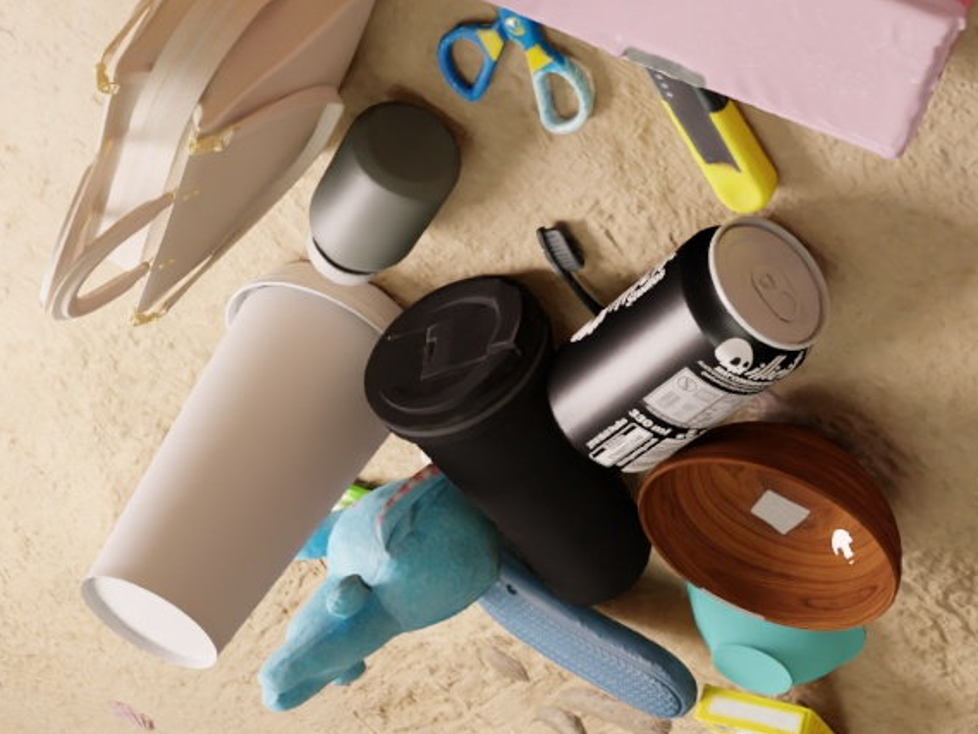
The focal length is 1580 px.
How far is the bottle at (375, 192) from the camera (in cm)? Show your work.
Edges: (429, 108), (332, 279)
Actual size across the view ≈ 10.1 cm
Size in pixels = √((429 - 332)² + (279 - 108)²) = 197 px
Distance from the camera = focal length × actual size / size in pixels = 1580 × 10.1 / 197 = 81.0 cm
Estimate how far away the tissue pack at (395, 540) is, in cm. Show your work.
Edges: (327, 549), (484, 549)
Actual size across the view ≈ 11.0 cm
Size in pixels = 484 - 327 = 157 px
Distance from the camera = focal length × actual size / size in pixels = 1580 × 11.0 / 157 = 110.7 cm
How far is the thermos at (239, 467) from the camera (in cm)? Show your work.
Edges: (371, 283), (170, 663)
Actual size across the view ≈ 24.5 cm
Size in pixels = √((371 - 170)² + (663 - 283)²) = 430 px
Distance from the camera = focal length × actual size / size in pixels = 1580 × 24.5 / 430 = 90.0 cm
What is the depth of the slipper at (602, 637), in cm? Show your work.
Edges: (492, 584), (693, 707)
Actual size across the view ≈ 15.9 cm
Size in pixels = √((693 - 492)² + (707 - 584)²) = 236 px
Distance from the camera = focal length × actual size / size in pixels = 1580 × 15.9 / 236 = 106.4 cm
